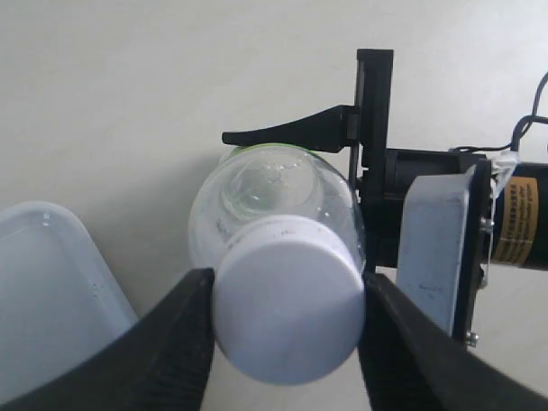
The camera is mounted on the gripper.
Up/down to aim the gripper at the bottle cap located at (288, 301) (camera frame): up
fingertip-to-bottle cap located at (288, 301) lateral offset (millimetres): left: 1
